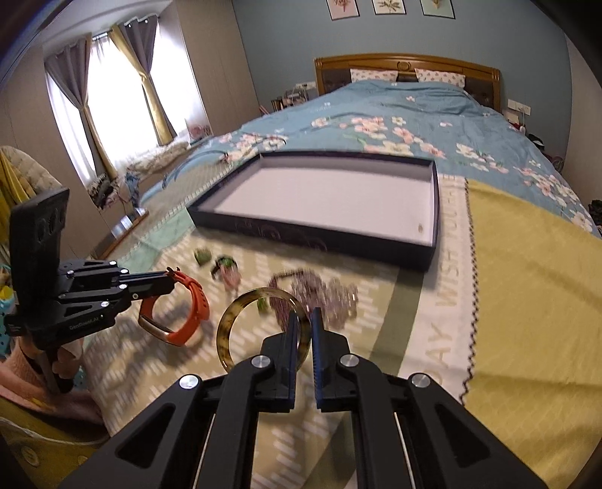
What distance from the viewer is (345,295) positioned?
0.602 feet

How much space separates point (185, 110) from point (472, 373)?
3.07 metres

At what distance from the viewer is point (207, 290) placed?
215mm

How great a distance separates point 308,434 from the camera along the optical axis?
11.4 centimetres

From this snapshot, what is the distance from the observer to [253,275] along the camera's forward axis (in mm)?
219

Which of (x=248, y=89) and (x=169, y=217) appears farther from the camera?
(x=248, y=89)

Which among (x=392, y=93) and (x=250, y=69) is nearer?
(x=392, y=93)

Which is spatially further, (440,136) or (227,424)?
(440,136)

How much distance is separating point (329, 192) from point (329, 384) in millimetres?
268

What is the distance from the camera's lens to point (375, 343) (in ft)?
0.49

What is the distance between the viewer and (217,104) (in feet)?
6.73

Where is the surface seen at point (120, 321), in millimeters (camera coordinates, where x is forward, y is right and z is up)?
(202, -213, -71)

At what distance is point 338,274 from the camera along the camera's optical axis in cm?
20.0

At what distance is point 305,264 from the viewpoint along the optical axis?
8.50 inches

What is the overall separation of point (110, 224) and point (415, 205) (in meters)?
2.25

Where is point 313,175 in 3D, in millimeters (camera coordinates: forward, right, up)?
(341, 18, 131)

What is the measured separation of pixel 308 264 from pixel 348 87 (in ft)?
6.60
